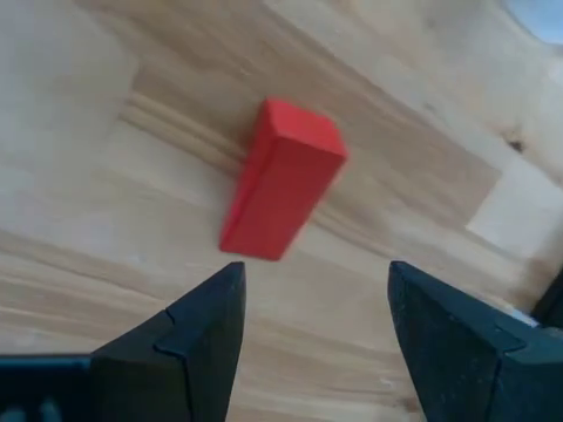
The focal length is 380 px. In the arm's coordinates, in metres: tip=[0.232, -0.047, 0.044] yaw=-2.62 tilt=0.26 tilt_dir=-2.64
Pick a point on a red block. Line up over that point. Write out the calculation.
Red block: at (279, 176)
Where the gripper would land: (280, 216)
Gap right in the image ≈ -0.002 m
Gap up in the image ≈ 0.018 m
Image right, in the arm's axes = (cos(yaw), sin(yaw)) = (cos(-2.62), sin(-2.62)) = (-0.867, -0.498)
Image up, in the arm's axes = (-sin(yaw), cos(yaw)) = (0.498, -0.867)
Move = gap right × image right + gap up × image up = -0.002 × (-0.867, -0.498) + 0.018 × (0.498, -0.867) = (0.011, -0.015) m
Target = tip + move = (0.232, -0.047) + (0.011, -0.015) = (0.243, -0.062) m
Distance to move = √(0.011² + (-0.015)²) = 0.019 m
Lined up to begin with (within 0.02 m)? 0.019 < 0.02, so yes
